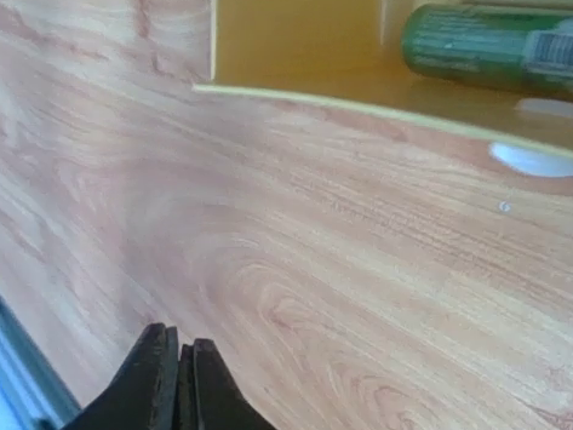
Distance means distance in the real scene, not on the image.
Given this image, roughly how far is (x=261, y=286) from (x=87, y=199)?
0.655 feet

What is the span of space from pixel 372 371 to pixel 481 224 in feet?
0.238

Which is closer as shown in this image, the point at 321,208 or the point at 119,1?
the point at 321,208

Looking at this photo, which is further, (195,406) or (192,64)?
(192,64)

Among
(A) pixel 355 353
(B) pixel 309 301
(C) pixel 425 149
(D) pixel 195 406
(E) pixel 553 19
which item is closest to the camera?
(D) pixel 195 406

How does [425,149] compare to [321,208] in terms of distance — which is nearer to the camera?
[425,149]

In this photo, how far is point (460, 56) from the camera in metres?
0.205

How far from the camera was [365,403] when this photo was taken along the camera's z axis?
0.280m

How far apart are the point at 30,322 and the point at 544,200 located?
513mm

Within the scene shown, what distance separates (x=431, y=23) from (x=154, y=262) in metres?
0.242

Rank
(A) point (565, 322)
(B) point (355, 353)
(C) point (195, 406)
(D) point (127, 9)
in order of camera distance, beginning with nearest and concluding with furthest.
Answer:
(C) point (195, 406), (A) point (565, 322), (B) point (355, 353), (D) point (127, 9)

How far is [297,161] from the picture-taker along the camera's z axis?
0.982ft

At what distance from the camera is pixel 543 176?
212 mm

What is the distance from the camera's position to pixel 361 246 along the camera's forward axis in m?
0.273

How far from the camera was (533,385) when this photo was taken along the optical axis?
0.220 meters

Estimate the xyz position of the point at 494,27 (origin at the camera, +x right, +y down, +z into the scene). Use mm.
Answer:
(49, -45, 198)

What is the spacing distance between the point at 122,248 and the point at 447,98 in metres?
0.295

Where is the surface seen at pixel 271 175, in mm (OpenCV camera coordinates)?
(-7, -16, 314)

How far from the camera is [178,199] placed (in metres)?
0.384

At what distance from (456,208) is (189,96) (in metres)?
0.166

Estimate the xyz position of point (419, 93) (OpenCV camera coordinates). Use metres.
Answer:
(0.031, -0.029, 0.195)

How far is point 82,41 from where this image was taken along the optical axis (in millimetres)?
466

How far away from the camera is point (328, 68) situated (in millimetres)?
236
